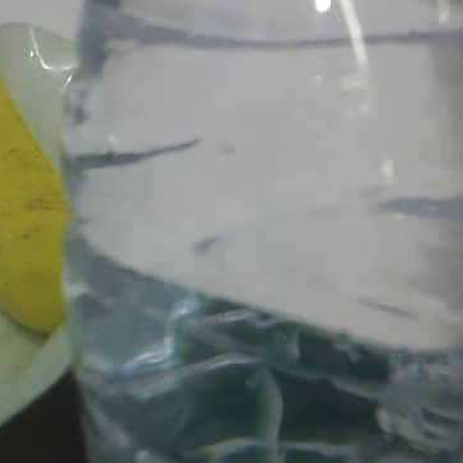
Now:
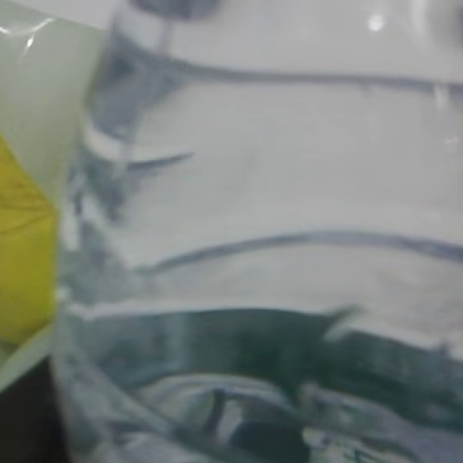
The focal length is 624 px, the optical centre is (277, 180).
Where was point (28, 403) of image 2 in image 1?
on the gripper
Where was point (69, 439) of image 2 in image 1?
on the gripper
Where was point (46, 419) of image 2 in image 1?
on the gripper
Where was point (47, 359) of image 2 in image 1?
on the gripper
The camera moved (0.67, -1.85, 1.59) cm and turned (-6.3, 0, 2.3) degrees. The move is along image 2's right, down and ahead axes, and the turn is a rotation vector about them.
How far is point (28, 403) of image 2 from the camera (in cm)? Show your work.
Same point in image 1: it moves with the camera, so can't triangulate
Depth ~ 8.2 cm
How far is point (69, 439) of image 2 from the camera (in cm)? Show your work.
Same point in image 1: it moves with the camera, so can't triangulate
Depth ~ 8.3 cm
